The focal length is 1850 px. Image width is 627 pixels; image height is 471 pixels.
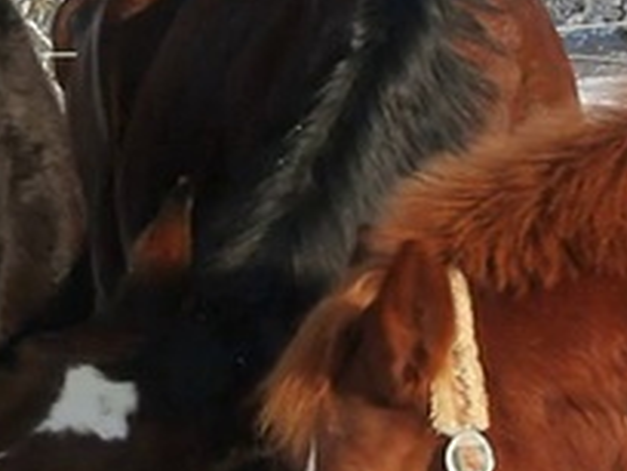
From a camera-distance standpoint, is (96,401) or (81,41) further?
(81,41)

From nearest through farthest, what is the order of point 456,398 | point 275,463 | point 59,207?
point 456,398, point 275,463, point 59,207

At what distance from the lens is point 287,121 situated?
338cm

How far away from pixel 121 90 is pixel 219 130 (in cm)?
101

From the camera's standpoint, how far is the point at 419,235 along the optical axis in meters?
2.27

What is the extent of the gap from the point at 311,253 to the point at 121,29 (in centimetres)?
218

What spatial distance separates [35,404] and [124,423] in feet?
0.53

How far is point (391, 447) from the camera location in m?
2.18

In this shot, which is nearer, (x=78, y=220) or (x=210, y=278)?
(x=210, y=278)

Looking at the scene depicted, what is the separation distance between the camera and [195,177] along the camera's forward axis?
12.7 ft

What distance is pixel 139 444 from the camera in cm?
306

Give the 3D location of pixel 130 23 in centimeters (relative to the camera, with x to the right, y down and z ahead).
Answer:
(-49, -57, 493)

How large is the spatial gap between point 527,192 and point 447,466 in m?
0.36

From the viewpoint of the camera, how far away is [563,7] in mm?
22928

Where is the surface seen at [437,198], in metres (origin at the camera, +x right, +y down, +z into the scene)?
(0.15, -0.05, 2.31)

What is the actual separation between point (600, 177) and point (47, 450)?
3.99 ft

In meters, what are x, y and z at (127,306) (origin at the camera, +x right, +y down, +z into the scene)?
(-0.33, 0.12, 3.24)

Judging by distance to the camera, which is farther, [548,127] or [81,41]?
[81,41]

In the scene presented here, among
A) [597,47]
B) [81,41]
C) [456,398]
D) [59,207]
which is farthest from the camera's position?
[597,47]

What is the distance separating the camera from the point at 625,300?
2235mm

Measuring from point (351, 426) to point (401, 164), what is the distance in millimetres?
835

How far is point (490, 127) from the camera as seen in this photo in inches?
124

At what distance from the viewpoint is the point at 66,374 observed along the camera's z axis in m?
3.09
